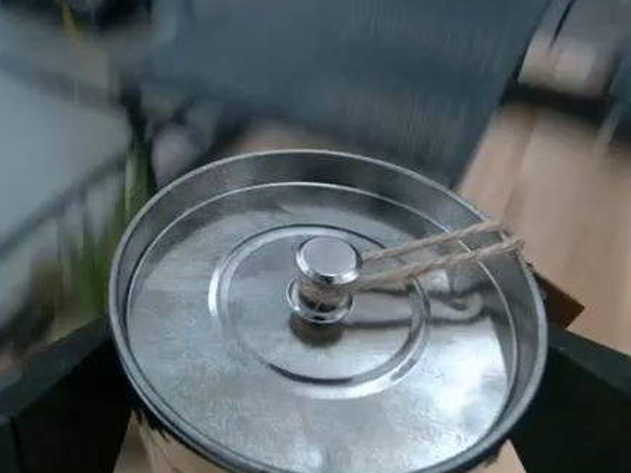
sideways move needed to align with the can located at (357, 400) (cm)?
Around 0.4 centimetres right.

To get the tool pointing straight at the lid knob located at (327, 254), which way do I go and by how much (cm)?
About 0.0 centimetres right and 2.5 centimetres up.

